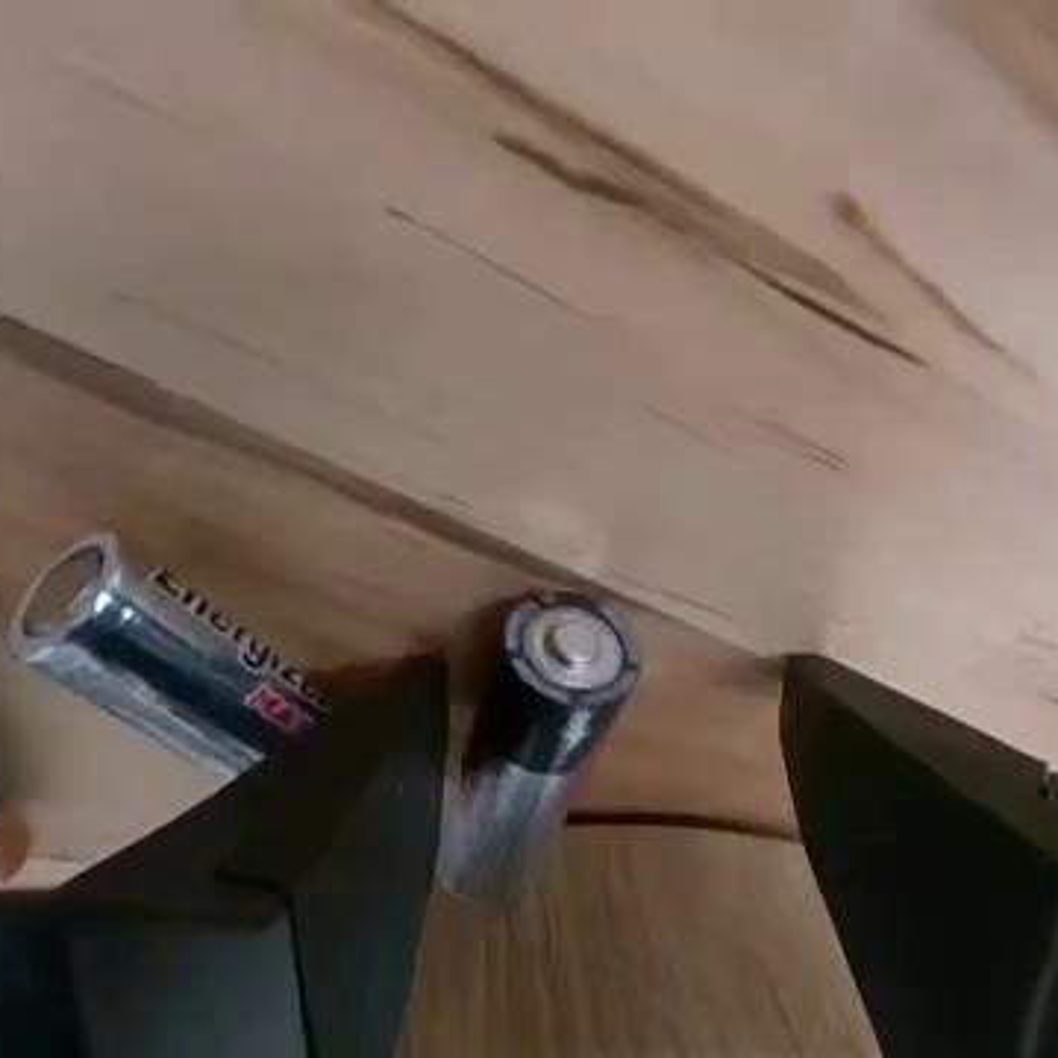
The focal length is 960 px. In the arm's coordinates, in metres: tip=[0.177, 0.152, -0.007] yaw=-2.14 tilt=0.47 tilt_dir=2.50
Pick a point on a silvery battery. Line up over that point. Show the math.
Silvery battery: at (539, 703)
Spot straight below the gripper: (631, 660)
Gap right in the picture ≈ -0.010 m
Gap up in the picture ≈ 0.010 m (measured in the arm's xy plane; from this camera angle, the point appears below the landing spot)
Picture right, in the arm's axes = (cos(yaw), sin(yaw)) = (cos(-2.14), sin(-2.14)) = (-0.539, -0.842)
Picture up, in the arm's axes = (-sin(yaw), cos(yaw)) = (0.842, -0.539)
Move = gap right × picture right + gap up × picture up = -0.010 × (-0.539, -0.842) + 0.010 × (0.842, -0.539) = (0.014, 0.003) m
Goal = tip + move = (0.177, 0.152) + (0.014, 0.003) = (0.191, 0.155) m
Distance to move = √(0.014² + 0.003²) = 0.014 m
Lined up already (within 0.02 m)? 0.014 < 0.02, so yes
